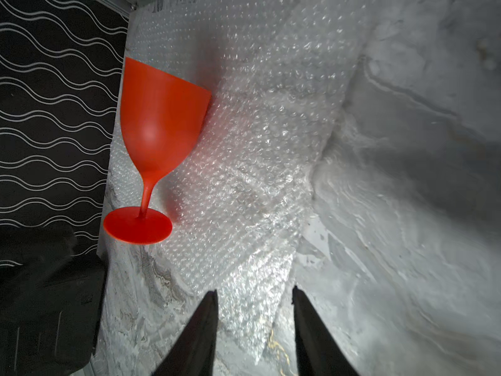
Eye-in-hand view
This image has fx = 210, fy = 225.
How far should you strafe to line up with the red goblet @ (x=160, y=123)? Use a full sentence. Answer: Taken left-right from the claw, the red goblet @ (x=160, y=123) is located 3.6 inches left.
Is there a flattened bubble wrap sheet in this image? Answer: yes
